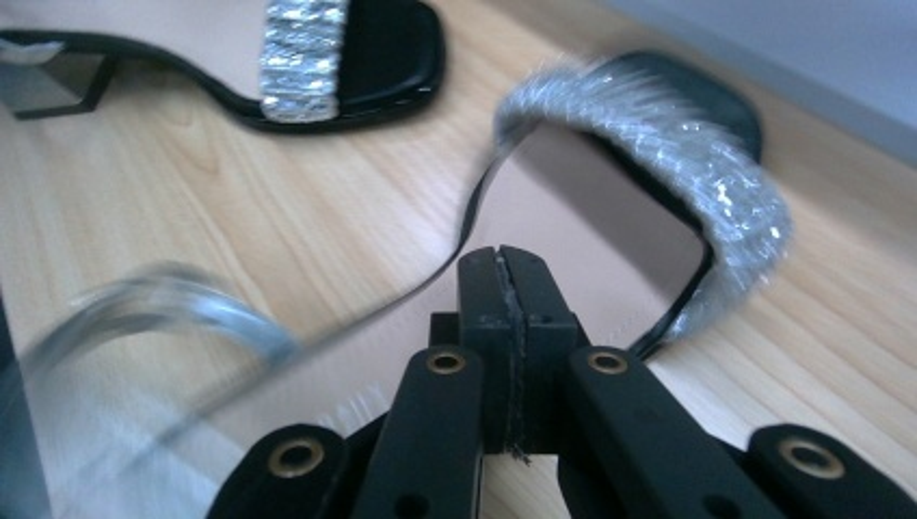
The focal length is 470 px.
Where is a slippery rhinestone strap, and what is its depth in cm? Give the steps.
Location: (303, 35)
Endpoints: (263, 56), (338, 64)
Size in pixels = sqrt((338 - 263)^2 + (64 - 56)^2) = 75 px
Real size ≈ 2.9 cm
Distance from the camera = focal length * real size / size in pixels = 470 * 2.9 / 75 = 18.2 cm
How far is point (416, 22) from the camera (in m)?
0.212
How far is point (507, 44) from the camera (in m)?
0.223
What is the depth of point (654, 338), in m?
0.121
